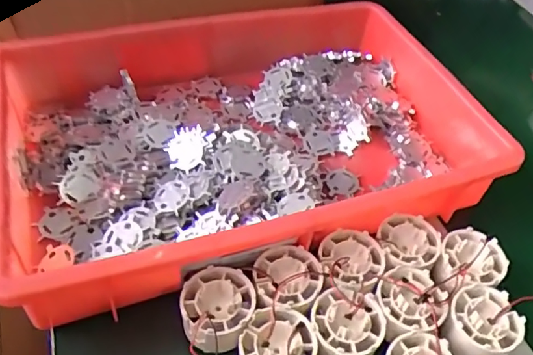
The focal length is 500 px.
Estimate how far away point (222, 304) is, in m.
0.348
